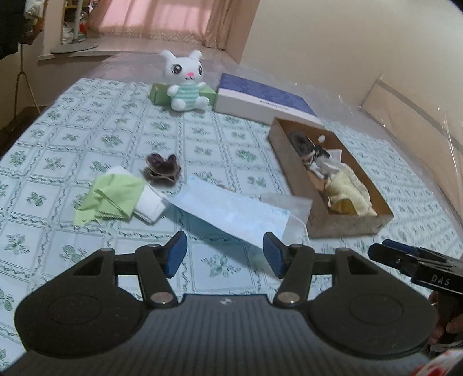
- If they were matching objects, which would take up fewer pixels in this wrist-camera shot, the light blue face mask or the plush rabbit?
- The plush rabbit.
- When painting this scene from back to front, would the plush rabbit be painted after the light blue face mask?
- No.
